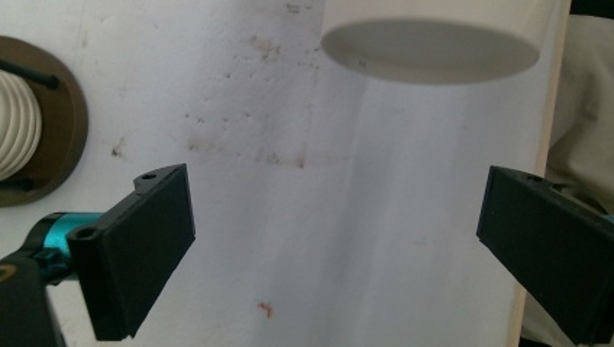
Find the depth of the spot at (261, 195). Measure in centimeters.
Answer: 19.6
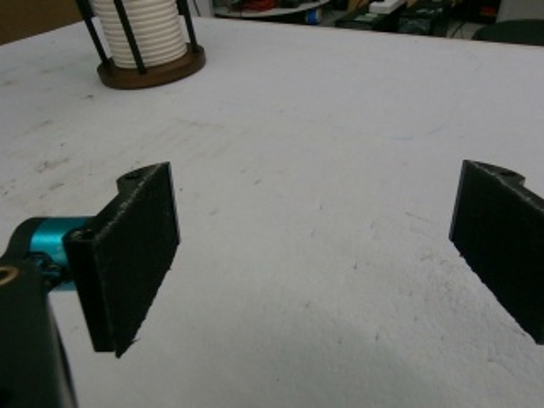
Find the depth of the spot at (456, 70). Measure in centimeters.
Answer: 30.0
